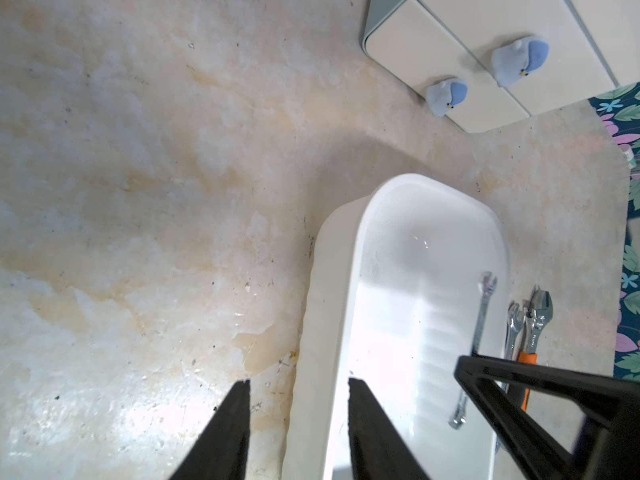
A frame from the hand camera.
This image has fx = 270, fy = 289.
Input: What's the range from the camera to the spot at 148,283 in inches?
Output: 5.8
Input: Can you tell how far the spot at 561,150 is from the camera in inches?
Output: 17.6
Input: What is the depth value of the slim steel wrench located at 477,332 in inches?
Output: 8.6
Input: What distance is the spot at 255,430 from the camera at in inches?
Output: 7.1
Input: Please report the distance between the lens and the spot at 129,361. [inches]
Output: 5.6
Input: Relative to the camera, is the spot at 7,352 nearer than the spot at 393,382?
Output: Yes.
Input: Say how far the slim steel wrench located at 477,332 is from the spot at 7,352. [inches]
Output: 11.4
